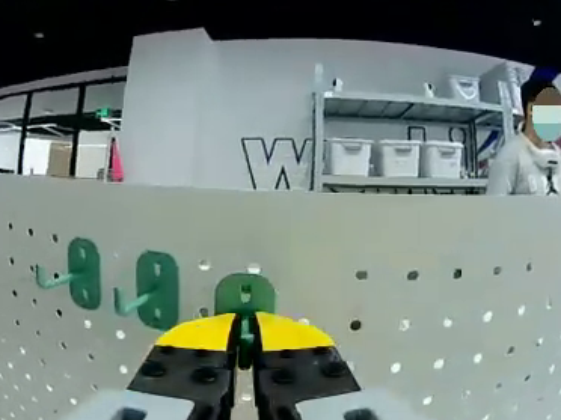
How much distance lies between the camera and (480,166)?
8.455 feet

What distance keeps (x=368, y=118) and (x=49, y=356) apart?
2.749m

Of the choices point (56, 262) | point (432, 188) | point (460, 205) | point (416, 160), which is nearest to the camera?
point (460, 205)

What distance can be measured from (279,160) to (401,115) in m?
1.117

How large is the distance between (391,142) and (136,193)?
83.03 inches

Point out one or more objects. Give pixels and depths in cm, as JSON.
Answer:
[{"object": "plate", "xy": [462, 292], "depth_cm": 14.4}]

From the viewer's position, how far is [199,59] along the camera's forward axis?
8.485 feet

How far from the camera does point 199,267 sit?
0.509 ft

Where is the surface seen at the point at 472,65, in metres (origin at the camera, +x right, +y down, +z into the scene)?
(1.986, -1.335, 2.537)

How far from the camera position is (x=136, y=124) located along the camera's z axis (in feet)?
8.479

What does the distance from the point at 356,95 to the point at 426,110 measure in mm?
665

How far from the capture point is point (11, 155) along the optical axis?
3.342 m

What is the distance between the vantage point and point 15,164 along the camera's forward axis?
3.341 metres

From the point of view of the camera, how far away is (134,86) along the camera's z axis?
2591 millimetres

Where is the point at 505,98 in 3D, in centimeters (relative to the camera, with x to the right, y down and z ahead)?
(182.1, -77.8, 194.9)

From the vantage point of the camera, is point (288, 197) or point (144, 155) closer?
point (288, 197)

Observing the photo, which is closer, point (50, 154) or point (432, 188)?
point (432, 188)

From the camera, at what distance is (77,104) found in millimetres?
3284
